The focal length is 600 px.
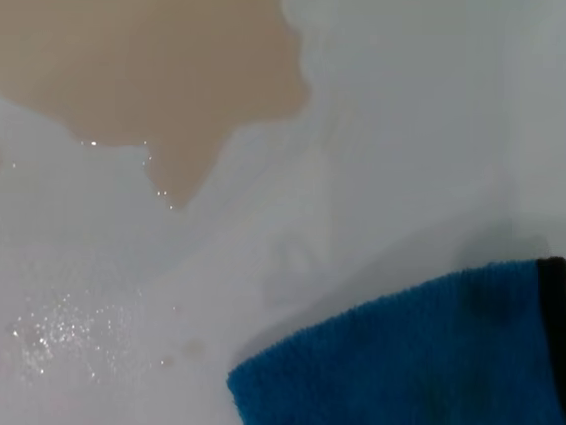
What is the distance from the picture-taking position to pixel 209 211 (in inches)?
8.24

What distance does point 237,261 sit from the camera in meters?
0.208

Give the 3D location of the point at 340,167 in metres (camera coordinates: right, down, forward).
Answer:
(0.020, -0.016, 0.212)

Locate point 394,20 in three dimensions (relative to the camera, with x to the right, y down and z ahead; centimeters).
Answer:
(4.0, -6.8, 21.6)

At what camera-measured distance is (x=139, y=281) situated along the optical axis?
8.15 inches

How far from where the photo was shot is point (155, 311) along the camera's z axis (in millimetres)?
206

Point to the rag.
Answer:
(404, 371)

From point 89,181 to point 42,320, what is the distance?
0.049 m

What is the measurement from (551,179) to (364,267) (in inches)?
2.80

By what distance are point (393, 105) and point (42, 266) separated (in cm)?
13.3

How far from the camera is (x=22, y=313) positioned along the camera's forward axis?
0.673 feet

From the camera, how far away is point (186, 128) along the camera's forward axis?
0.690 ft

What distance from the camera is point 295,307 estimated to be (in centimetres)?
20.8

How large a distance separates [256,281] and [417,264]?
0.057 metres

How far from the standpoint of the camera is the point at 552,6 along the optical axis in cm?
21.8
